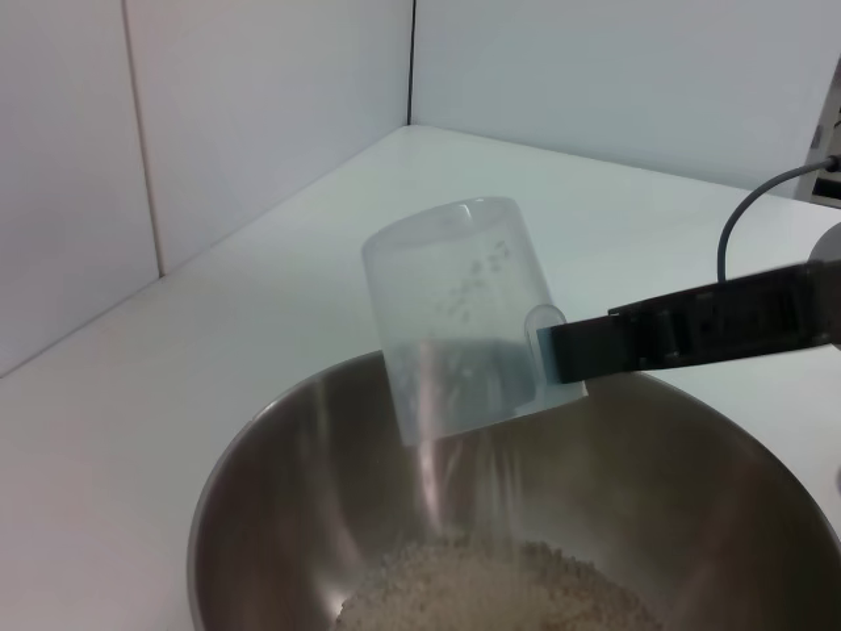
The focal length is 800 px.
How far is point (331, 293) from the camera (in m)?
0.572
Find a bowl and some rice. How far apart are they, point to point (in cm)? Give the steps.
Bowl: at (264, 488), depth ~ 31.5 cm
Rice: at (493, 593), depth ~ 35.5 cm
Offset across the image ~ 10.8 cm
Depth offset = 35.5 - 31.5 = 4.0 cm
Total distance = sqrt(offset across the image**2 + depth offset**2) = sqrt(10.8**2 + 4.0**2) = 11.5 cm
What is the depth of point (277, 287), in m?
0.575
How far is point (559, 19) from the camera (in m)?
0.760
